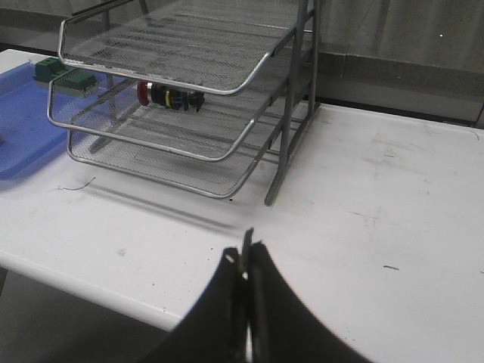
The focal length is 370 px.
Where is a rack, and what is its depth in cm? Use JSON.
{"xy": [162, 53], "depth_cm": 45.4}
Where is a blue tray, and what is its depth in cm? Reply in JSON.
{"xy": [27, 134], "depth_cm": 59.2}
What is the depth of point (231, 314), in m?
0.077
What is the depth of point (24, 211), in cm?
46.0
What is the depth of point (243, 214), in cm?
45.9
